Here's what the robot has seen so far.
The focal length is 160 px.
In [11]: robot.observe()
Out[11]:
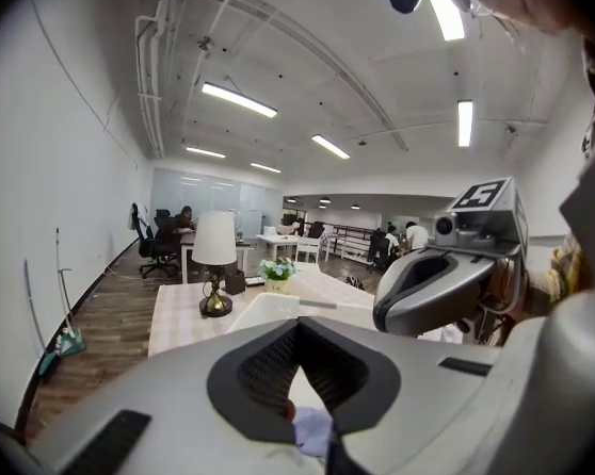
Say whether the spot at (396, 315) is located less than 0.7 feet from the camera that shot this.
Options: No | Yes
Yes
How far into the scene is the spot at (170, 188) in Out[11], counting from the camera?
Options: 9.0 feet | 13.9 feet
13.9 feet
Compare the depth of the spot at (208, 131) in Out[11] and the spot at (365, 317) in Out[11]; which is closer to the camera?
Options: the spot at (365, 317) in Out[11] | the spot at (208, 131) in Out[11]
the spot at (365, 317) in Out[11]
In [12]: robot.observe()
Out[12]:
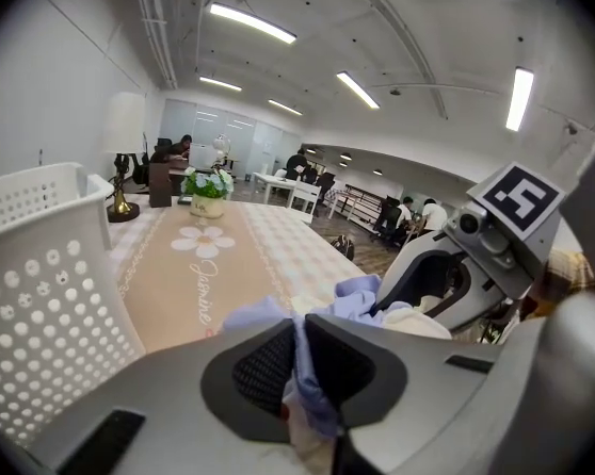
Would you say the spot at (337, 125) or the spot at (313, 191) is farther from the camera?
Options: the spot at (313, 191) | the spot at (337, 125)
the spot at (337, 125)
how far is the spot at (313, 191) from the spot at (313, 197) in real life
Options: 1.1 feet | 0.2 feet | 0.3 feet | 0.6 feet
0.3 feet
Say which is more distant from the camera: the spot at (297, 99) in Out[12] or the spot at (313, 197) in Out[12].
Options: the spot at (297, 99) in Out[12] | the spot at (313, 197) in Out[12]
the spot at (297, 99) in Out[12]
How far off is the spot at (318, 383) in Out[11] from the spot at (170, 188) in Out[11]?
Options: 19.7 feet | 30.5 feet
19.7 feet
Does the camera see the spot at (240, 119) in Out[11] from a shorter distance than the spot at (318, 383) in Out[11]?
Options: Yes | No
No
